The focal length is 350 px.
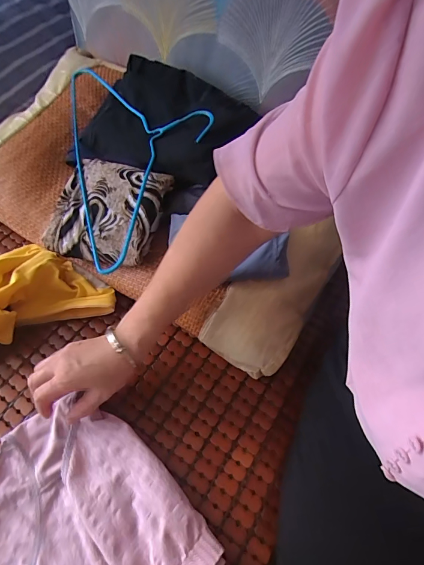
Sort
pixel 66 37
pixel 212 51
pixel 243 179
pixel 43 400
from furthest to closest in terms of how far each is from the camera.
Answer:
pixel 66 37 > pixel 212 51 > pixel 43 400 > pixel 243 179

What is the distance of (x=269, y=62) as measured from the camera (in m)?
0.571

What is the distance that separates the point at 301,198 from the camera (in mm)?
298

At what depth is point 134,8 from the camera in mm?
597

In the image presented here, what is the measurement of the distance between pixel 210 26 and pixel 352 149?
1.560ft

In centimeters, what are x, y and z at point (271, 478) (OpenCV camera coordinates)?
(7.0, 23.1, 39.8)

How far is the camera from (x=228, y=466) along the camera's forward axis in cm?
40.2

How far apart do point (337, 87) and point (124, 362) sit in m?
0.315

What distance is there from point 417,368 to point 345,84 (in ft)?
0.614

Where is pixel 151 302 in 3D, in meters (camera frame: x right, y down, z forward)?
(-0.067, 0.023, 0.379)

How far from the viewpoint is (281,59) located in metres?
0.564

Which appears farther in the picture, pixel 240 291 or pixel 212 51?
pixel 212 51

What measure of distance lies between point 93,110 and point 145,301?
421 mm

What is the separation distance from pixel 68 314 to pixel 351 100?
1.430 feet

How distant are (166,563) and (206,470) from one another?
0.324ft

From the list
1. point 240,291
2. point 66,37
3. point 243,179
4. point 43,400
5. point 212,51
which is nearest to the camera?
point 243,179

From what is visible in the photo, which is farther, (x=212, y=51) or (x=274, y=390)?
(x=212, y=51)

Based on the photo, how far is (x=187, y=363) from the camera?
0.476m

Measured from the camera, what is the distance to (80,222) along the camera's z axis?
48.6cm

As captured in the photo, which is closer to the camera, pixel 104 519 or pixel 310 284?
pixel 104 519

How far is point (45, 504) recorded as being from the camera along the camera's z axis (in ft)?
1.210

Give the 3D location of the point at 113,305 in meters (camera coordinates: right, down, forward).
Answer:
(-0.145, 0.035, 0.507)

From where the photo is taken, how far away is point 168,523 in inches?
13.46
